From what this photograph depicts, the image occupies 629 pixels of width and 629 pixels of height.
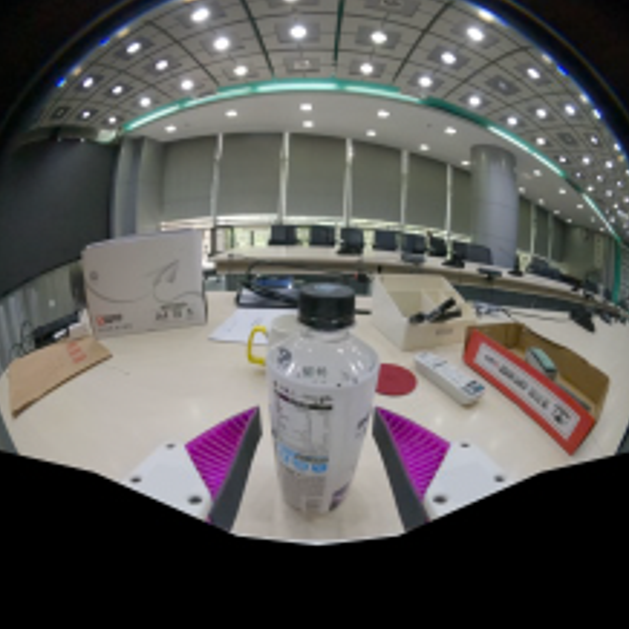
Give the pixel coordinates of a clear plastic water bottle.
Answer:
(318, 405)

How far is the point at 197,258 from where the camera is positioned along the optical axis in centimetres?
50.4

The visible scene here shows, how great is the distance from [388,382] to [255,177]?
199.19 inches

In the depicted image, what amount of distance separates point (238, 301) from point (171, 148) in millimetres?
5533

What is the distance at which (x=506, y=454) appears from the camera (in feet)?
0.656

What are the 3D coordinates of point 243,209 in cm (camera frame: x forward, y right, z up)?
(455.2, -140.4, 208.2)

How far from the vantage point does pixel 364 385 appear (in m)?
0.119

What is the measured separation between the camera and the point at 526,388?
27.2 centimetres

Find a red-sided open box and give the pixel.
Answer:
(538, 376)

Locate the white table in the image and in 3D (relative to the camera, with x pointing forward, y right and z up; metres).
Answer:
(139, 399), at (0.285, -0.255, -0.123)

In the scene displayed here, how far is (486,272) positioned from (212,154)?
513.9 centimetres

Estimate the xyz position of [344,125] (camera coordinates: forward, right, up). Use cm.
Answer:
(367.8, 54.4, 351.9)

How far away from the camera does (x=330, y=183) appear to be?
463.4cm

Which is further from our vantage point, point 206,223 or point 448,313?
point 206,223

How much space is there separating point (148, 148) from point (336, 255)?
15.194ft

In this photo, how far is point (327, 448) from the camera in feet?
0.416

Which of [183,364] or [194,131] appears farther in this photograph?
[194,131]

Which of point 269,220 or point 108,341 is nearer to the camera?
point 108,341

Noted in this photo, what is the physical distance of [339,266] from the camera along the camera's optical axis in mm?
1793

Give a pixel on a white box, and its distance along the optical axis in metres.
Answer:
(145, 284), 0.460 metres

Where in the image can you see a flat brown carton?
(53, 373)

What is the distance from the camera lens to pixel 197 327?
1.782 feet
